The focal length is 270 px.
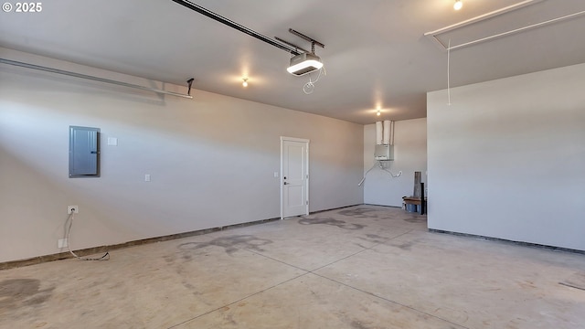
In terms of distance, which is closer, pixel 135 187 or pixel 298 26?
pixel 298 26

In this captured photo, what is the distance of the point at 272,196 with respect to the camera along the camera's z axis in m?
6.54

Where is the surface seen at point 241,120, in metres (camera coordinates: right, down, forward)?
(-1.12, -0.98, 5.94)

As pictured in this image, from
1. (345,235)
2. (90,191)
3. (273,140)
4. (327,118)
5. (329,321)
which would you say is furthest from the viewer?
(327,118)

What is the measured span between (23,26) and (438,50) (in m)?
4.87

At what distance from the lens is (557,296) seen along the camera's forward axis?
2.74 metres

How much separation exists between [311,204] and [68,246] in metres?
5.23

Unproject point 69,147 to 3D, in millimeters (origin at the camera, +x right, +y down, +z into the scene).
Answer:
(-3214, -244, 3895)

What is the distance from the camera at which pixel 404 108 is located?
684cm

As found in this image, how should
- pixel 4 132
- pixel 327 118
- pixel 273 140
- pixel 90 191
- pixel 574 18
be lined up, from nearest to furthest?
pixel 574 18 → pixel 4 132 → pixel 90 191 → pixel 273 140 → pixel 327 118

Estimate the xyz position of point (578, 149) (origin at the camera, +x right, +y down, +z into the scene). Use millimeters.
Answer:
(4398, -232, 4152)

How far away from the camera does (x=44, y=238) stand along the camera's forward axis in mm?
3705

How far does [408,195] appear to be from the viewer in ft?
27.7

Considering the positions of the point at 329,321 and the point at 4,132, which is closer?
the point at 329,321

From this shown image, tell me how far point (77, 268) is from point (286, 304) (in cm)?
287

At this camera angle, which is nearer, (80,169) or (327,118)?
(80,169)

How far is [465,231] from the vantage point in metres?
5.09

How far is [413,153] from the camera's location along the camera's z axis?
27.6 feet

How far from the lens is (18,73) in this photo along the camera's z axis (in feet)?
11.6

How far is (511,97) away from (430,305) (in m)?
4.08

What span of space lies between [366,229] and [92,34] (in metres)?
5.41

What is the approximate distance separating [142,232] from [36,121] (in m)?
2.17

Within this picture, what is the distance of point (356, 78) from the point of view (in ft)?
14.9
